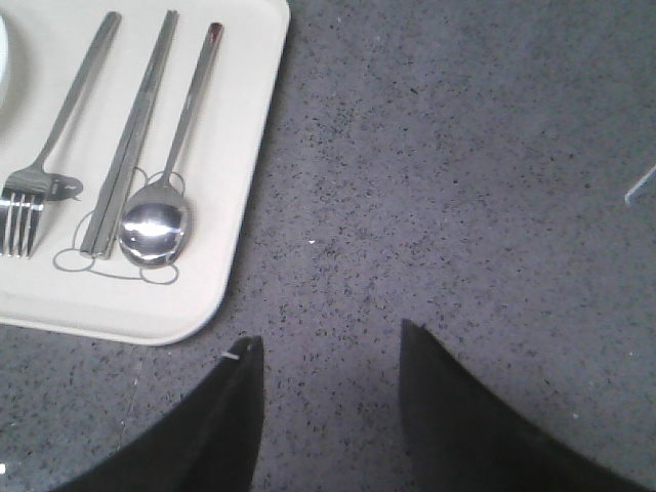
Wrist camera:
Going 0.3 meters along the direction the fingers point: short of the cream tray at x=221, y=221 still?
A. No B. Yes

A

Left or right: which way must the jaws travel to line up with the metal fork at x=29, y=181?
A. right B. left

B

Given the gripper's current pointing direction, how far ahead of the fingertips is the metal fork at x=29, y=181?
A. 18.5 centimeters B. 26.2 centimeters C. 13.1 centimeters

A

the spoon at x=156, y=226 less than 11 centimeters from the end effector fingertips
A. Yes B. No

B

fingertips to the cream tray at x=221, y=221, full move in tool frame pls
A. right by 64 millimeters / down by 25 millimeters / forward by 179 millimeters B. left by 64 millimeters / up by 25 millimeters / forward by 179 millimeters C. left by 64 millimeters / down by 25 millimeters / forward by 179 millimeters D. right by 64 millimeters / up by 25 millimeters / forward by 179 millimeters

C

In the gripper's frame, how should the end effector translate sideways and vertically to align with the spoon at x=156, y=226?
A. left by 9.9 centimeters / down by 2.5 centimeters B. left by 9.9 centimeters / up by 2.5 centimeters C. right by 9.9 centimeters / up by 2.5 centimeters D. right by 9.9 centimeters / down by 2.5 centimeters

A

